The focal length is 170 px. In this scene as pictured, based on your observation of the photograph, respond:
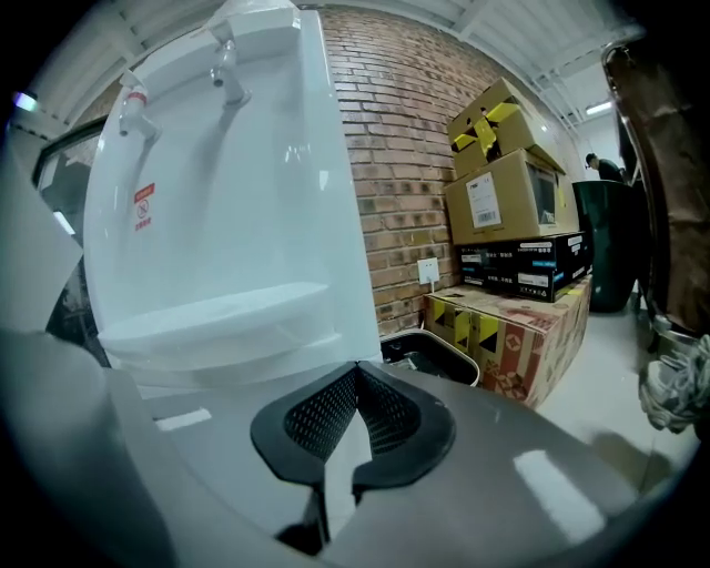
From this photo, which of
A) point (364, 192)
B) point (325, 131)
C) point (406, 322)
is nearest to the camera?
point (325, 131)

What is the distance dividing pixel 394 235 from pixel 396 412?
53.7 centimetres

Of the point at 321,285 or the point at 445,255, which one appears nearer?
the point at 321,285

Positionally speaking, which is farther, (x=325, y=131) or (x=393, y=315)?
(x=393, y=315)

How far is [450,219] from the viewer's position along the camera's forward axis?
0.560 meters

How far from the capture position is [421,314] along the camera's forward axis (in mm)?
593

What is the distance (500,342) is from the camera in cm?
28.1

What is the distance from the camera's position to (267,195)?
0.110 meters

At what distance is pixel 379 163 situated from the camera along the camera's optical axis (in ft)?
1.685

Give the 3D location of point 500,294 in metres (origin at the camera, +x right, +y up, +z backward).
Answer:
(0.432, -0.043, -0.412)

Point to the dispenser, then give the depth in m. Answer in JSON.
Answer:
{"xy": [223, 199], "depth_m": 0.105}

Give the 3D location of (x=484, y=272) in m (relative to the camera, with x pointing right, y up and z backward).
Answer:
(0.432, 0.027, -0.490)

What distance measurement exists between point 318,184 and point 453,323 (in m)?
0.479

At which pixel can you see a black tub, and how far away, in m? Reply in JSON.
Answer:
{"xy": [443, 353], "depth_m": 0.374}

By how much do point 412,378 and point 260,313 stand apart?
94 mm

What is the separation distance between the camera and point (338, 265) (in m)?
0.108

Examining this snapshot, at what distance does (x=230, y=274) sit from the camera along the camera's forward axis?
0.369 ft

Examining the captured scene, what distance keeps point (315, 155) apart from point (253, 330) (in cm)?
12.2

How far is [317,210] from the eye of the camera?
4.19 inches
